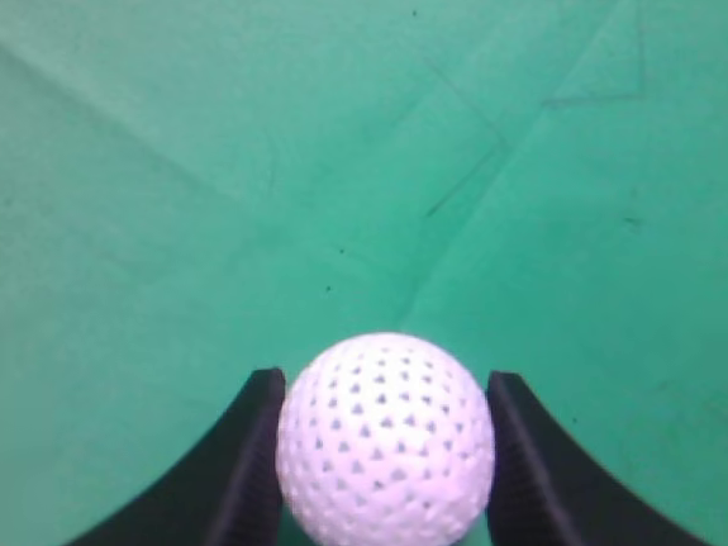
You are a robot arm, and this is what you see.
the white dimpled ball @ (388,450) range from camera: 10 centimeters
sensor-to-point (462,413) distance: 10 centimeters
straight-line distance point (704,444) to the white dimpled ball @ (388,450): 13 centimeters
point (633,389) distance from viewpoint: 18 centimeters
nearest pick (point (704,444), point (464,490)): Point (464,490)
